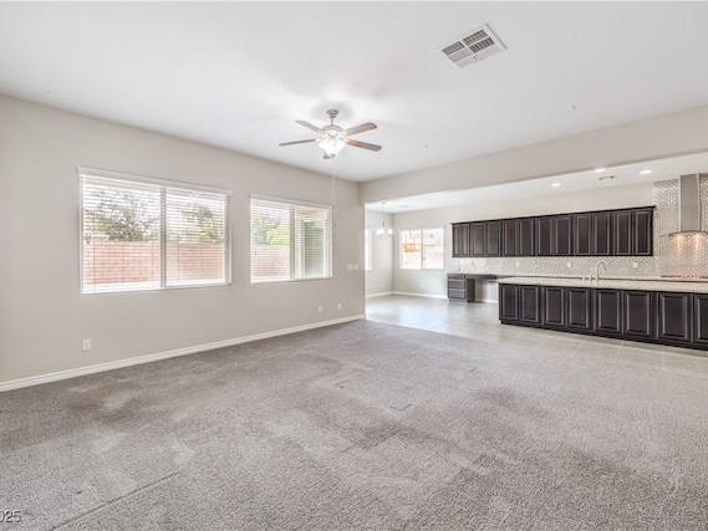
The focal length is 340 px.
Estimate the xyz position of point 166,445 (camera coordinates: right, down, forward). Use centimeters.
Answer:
(-135, 129, 237)

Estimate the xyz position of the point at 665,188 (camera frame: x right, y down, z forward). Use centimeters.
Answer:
(663, -165, 728)

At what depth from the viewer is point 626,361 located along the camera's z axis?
4403 millimetres

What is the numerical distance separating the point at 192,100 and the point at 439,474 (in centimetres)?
406

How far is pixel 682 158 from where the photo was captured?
5569 mm

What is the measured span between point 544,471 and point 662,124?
4288 millimetres

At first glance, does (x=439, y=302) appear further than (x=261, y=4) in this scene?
Yes

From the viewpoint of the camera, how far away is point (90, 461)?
2176 mm

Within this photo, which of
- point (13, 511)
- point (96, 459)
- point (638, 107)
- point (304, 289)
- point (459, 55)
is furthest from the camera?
point (304, 289)

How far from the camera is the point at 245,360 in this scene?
4.39 metres

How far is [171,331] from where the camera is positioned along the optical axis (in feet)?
14.8

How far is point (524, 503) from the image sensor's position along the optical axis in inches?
72.4

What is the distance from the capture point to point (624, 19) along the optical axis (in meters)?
2.44

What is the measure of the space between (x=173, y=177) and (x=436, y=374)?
4.27 metres

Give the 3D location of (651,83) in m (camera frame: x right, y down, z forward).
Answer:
(2.89, -1.77, 3.31)

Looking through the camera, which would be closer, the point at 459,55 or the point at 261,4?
the point at 261,4

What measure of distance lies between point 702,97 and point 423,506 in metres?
4.84

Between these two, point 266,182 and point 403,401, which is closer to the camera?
point 403,401

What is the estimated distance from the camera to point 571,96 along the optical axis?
3.55 metres

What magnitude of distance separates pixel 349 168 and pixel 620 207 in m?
6.40

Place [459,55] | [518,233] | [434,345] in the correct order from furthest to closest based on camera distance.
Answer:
[518,233], [434,345], [459,55]

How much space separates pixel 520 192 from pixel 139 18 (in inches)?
321

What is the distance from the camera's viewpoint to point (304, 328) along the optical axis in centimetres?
623
